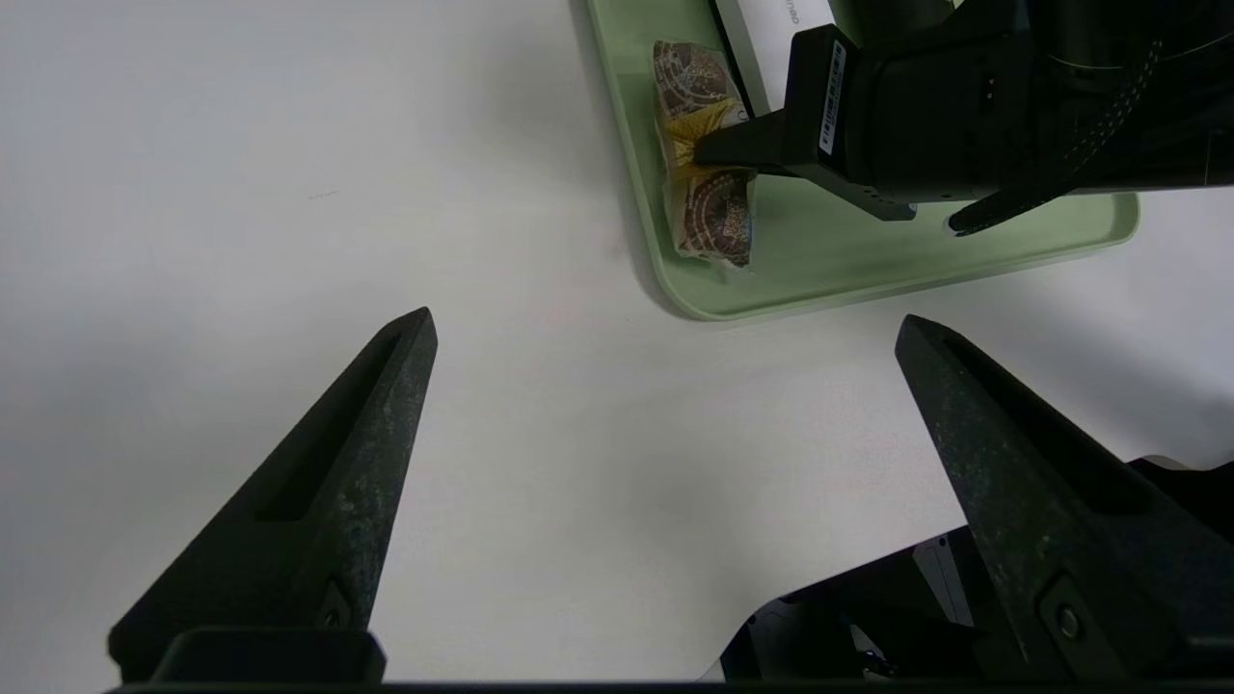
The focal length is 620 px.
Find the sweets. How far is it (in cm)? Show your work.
Position in the image: (718, 206)
Edge pixels: (694, 42), (718, 262)
Apparent span = √((718 − 694)² + (262 − 42)²) = 221 px
Real span ≈ 11.5 cm
Distance from the camera = focal length × real span ÷ apparent span = 620 × 11.5 ÷ 221 = 32.3 cm
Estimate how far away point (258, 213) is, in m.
0.269
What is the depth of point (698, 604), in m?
0.300
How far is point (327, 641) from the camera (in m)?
0.062
